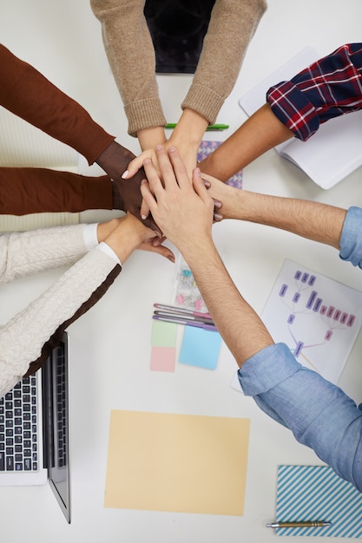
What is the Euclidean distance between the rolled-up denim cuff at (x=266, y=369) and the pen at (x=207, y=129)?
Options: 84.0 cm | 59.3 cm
59.3 cm
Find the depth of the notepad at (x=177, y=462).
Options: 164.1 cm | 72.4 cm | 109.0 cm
164.1 cm
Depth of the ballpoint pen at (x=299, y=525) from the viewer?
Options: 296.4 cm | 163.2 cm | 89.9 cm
163.2 cm
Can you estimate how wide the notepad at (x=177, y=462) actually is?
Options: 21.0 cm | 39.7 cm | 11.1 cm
21.0 cm
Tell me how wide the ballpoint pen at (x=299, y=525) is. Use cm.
1.1 cm
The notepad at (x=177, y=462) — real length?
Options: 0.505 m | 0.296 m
0.296 m
